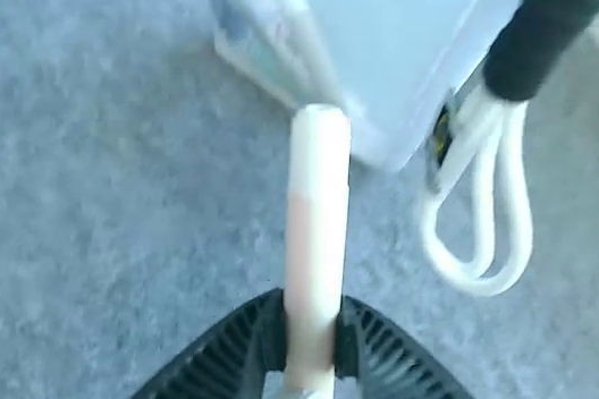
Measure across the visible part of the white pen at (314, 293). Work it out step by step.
True span ≈ 1.3 cm
Edge pixels: (284, 291), (341, 295)
Span in pixels = √((341 − 284)² + (295 − 291)²) = 57 px
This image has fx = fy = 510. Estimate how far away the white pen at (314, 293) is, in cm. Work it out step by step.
Distance = focal length × true span ÷ span in pixels = 510 × 1.3 ÷ 57 = 11.6 cm
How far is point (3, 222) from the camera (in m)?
0.202
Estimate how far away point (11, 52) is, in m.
0.234
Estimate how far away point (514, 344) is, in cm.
26.8
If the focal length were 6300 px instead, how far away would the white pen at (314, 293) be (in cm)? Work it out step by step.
Distance = focal length × true span ÷ span in pixels = 6300 × 1.3 ÷ 57 = 143.7 cm
